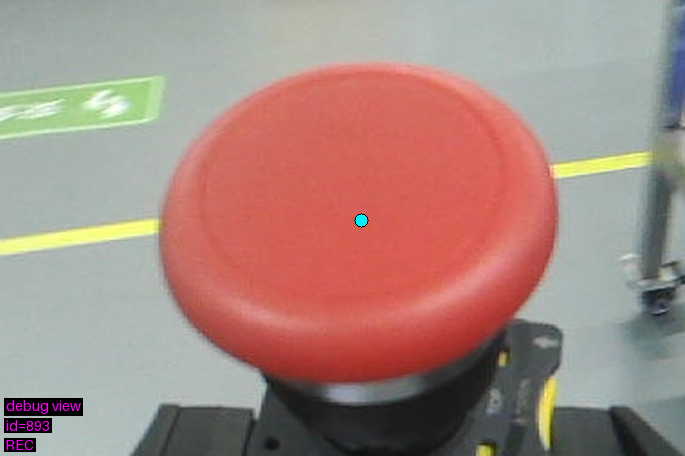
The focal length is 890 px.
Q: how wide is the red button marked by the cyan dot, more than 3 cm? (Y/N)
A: Y.
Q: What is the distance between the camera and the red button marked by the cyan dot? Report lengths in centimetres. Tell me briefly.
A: Around 9.7 cm.
